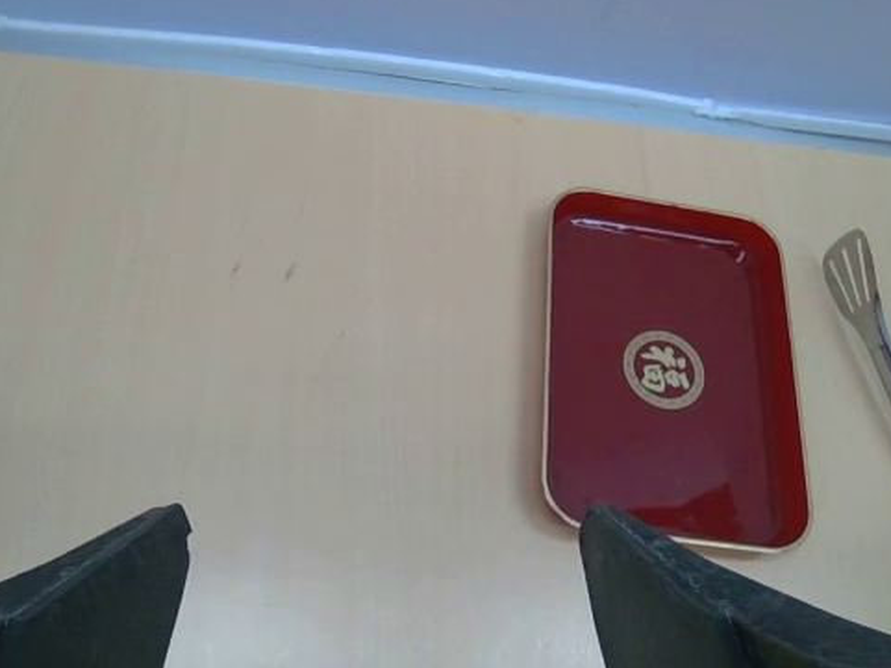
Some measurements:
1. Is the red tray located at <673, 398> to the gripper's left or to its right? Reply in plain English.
In the photo, the red tray located at <673, 398> is found to the right of the gripper.
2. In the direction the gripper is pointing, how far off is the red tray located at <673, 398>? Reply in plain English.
Looking down the gripper's axis, the fingertips are behind the red tray located at <673, 398> by 23.1 cm.
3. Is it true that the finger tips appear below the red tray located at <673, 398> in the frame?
Yes.
